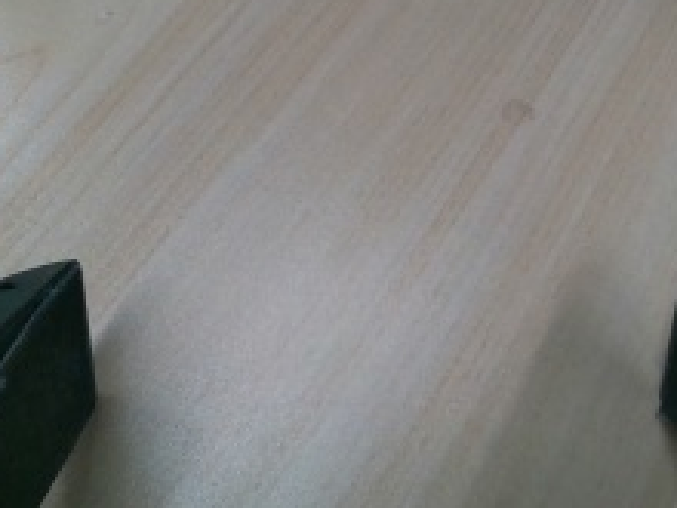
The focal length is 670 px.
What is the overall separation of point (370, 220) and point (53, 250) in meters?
0.055

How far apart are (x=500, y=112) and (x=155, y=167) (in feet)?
0.216

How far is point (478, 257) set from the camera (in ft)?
0.377

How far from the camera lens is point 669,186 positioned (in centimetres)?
12.2

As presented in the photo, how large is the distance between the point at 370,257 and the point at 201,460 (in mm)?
43

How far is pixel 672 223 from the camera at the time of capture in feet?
0.389

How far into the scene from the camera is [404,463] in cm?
9.9

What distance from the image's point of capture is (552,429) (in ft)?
0.334

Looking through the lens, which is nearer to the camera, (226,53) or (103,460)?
(103,460)

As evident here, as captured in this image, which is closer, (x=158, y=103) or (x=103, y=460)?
(x=103, y=460)

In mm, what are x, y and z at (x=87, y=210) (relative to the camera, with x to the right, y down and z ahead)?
(-44, -8, 116)

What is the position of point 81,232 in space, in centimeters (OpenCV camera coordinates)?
(-4.5, -0.4, 11.4)

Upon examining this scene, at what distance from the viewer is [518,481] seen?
98mm

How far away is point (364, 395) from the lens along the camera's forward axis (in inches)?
4.06

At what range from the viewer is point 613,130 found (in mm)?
128

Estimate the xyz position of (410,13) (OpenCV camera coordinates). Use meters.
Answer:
(0.015, -0.051, 0.141)

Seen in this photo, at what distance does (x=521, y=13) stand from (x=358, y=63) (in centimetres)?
3.8

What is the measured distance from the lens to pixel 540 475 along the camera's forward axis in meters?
0.099

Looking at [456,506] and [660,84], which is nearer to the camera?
[456,506]

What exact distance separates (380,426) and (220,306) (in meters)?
0.032

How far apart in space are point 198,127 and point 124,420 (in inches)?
2.18
